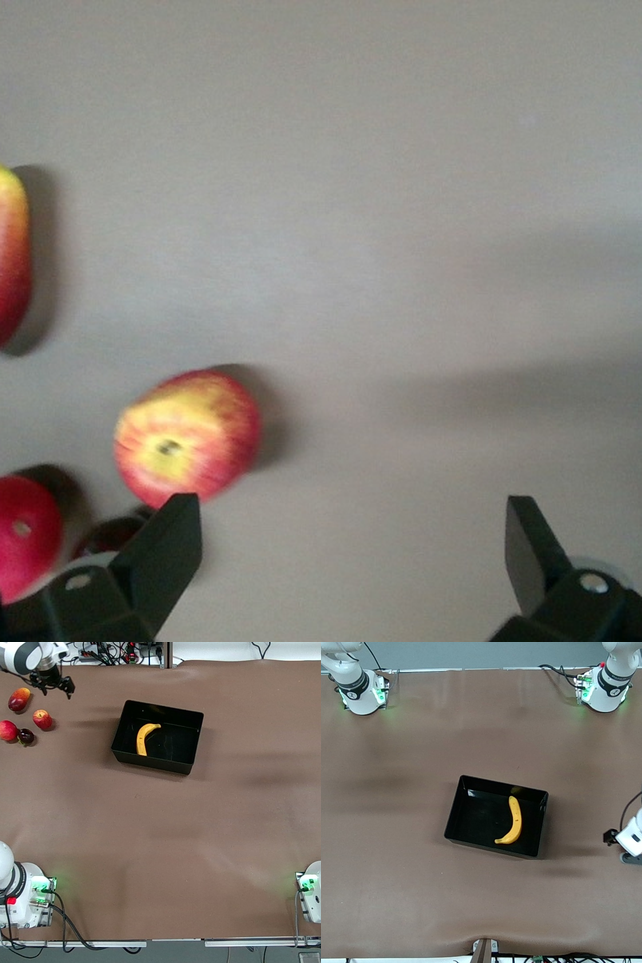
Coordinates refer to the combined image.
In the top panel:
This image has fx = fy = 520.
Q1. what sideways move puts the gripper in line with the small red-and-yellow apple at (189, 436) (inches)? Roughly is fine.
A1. left: 3 inches

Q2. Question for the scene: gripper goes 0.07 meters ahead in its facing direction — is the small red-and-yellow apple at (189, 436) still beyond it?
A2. yep

